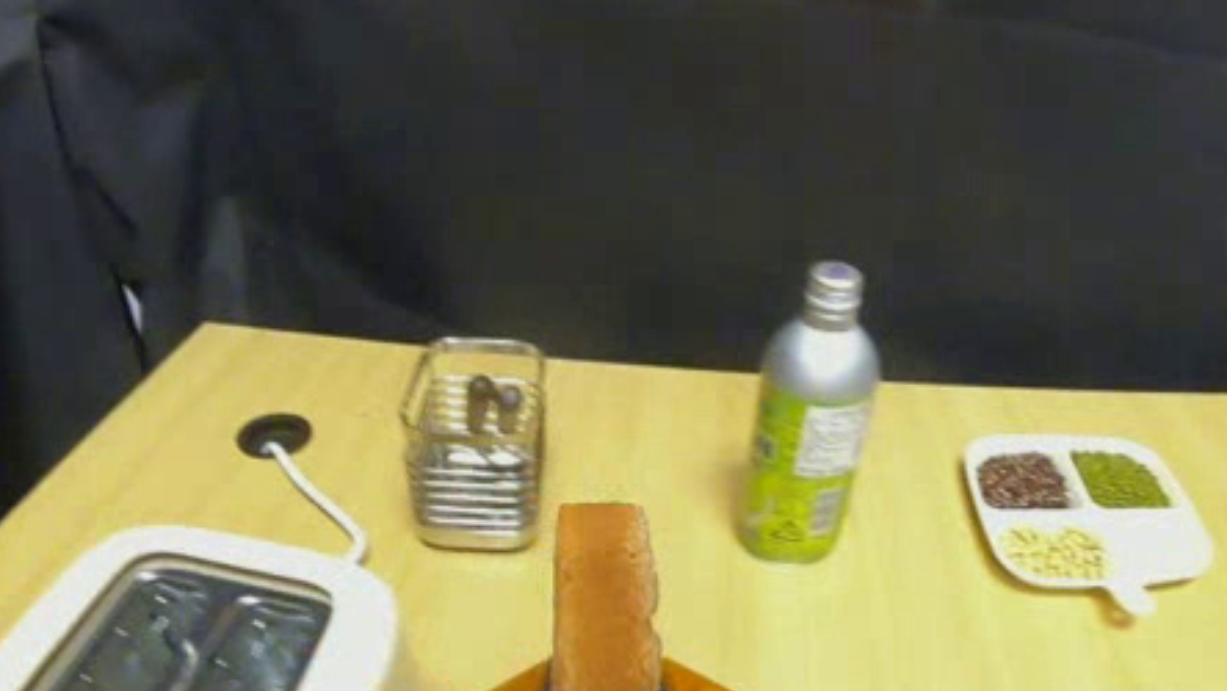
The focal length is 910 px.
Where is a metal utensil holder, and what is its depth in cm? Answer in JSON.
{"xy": [504, 396], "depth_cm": 43.1}
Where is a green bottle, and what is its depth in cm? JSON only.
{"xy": [822, 355], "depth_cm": 43.7}
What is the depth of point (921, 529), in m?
0.521
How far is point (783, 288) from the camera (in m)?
0.763
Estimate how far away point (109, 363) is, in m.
0.916
